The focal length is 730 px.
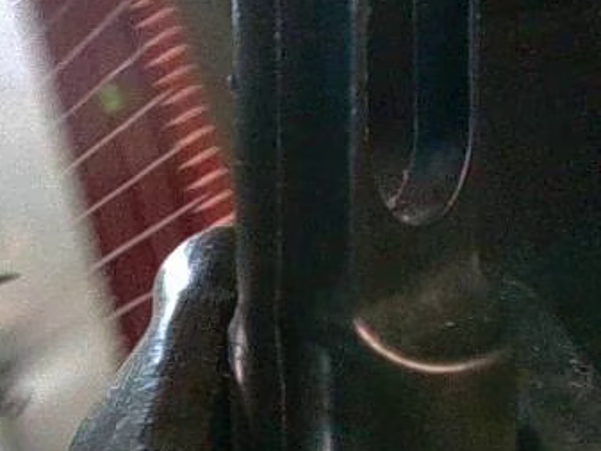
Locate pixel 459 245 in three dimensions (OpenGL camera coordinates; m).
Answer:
(0.013, -0.002, -0.059)

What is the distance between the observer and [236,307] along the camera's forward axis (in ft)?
0.21

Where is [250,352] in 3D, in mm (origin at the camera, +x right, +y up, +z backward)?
(-4, -10, -60)

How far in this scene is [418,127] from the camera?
0.06m

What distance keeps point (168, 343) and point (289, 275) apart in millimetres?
17

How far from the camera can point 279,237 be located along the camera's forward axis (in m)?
0.06

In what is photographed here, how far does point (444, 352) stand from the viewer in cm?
5.6

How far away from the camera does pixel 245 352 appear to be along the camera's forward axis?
61 millimetres

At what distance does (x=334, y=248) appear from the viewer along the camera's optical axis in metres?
0.06

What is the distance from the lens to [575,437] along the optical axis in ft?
0.19

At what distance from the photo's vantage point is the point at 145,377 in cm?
6.5

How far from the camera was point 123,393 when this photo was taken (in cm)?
6.4

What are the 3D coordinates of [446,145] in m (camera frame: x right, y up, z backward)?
(0.012, 0.007, -0.062)
